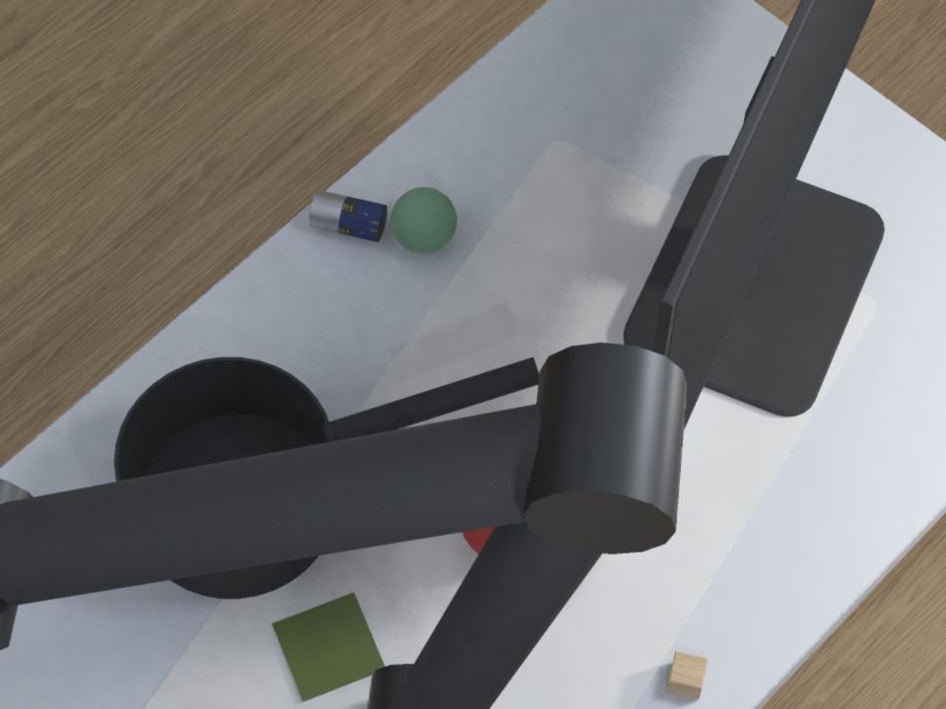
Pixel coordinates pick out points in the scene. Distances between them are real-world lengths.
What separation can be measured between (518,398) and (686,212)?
8.99 inches

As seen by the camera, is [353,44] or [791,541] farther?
[353,44]

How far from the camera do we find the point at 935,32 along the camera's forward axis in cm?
279.0

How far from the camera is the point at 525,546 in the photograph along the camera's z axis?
1150 mm

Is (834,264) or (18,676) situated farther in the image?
(834,264)

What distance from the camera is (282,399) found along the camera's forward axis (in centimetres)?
178.7

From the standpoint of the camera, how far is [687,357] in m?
1.553

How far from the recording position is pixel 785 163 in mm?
1706

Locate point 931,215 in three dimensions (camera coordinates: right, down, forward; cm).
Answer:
(39.8, -12.1, 192.6)

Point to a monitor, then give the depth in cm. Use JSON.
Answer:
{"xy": [737, 228], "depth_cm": 155.0}

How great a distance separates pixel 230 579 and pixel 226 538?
0.590 metres

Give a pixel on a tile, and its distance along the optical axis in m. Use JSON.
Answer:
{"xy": [328, 646], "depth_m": 1.736}

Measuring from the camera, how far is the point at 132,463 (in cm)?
176.4

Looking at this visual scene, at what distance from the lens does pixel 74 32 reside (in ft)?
9.153

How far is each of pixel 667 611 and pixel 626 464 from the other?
72.9cm

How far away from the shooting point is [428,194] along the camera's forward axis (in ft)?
6.140

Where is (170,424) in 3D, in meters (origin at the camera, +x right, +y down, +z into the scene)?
(-0.245, 0.057, 1.802)

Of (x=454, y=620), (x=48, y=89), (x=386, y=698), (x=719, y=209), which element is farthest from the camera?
(x=48, y=89)

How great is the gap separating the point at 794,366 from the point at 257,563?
0.794 m
